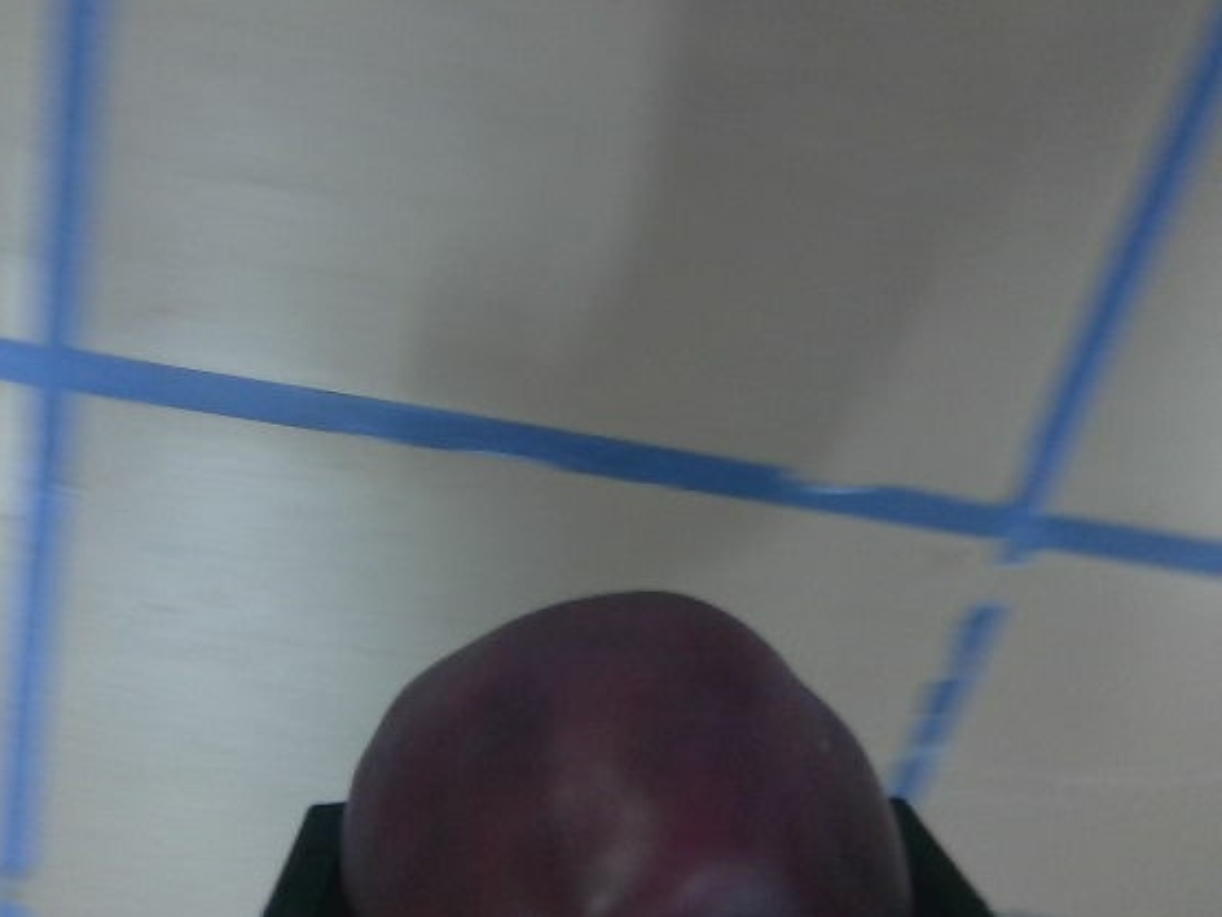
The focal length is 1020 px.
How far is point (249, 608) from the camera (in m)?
0.258
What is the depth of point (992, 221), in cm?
23.4
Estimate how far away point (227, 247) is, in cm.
22.6
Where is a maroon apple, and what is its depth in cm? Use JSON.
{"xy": [609, 801], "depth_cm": 12.3}
